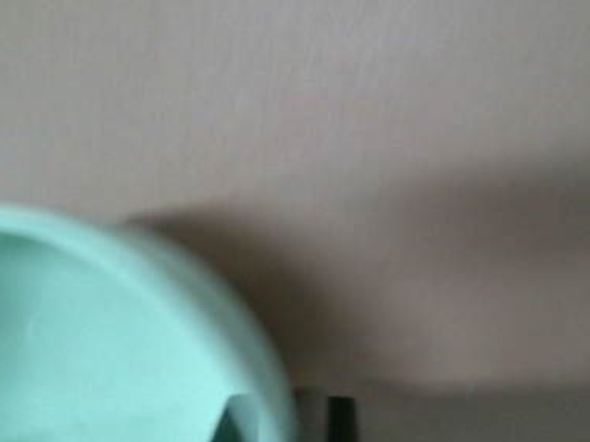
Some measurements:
Estimate the camera's range to the spot at pixel (108, 388). Give it in inches.
The range from the camera to the spot at pixel (108, 388) is 8.1 inches.

Depth of the spot at pixel (335, 171) from the viewer? Give it in inches.
The camera is separated from the spot at pixel (335, 171) by 6.7 inches.

Between the spot at pixel (584, 184) and the spot at pixel (203, 203), which is further from where the shot was taken?
Comparing the spot at pixel (203, 203) with the spot at pixel (584, 184), the object at greater depth is the spot at pixel (203, 203).

Can you tell if the spot at pixel (189, 39) is more than 5.2 inches away from the camera?
Yes

How much distance lies between the spot at pixel (203, 203) and the spot at pixel (584, 184), point to point? Give it in inches.
The actual distance between the spot at pixel (203, 203) and the spot at pixel (584, 184) is close to 4.3 inches.

Estimate how far from the lens the spot at pixel (201, 159) is. Give it in inches.
In this image, the depth of the spot at pixel (201, 159) is roughly 7.3 inches.

